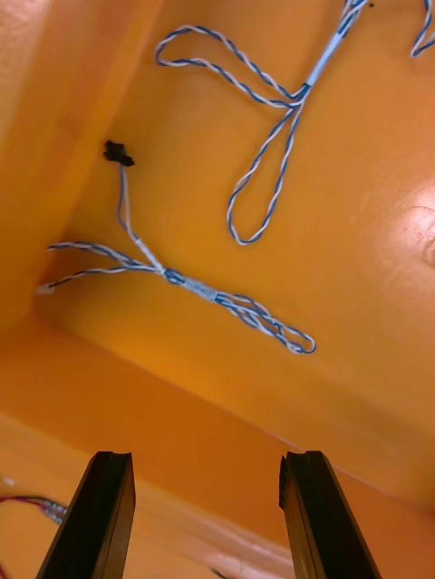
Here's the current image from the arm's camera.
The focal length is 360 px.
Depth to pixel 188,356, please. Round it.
The depth is 20 centimetres.
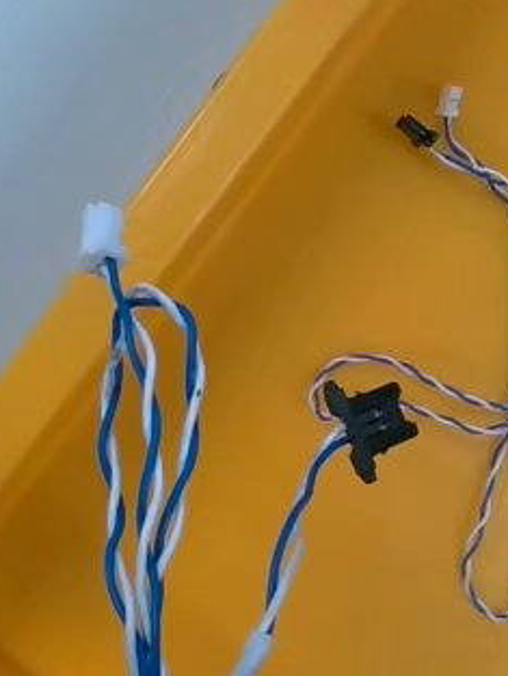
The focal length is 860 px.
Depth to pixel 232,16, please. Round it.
The depth is 26 centimetres.
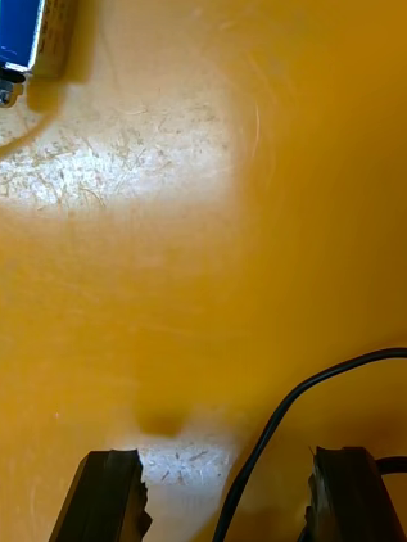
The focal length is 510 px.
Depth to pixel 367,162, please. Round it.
The depth is 10 centimetres.
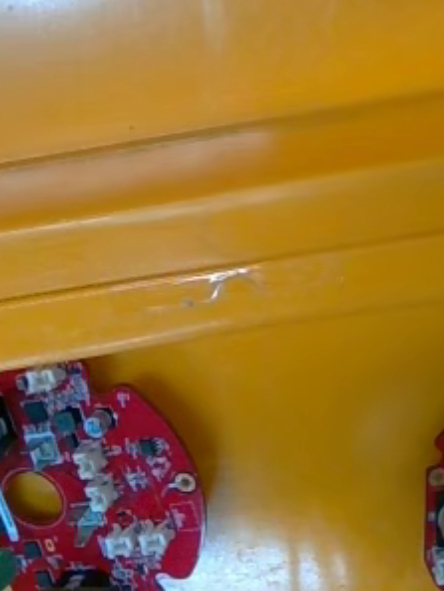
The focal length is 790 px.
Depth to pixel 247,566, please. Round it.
The depth is 26 centimetres.
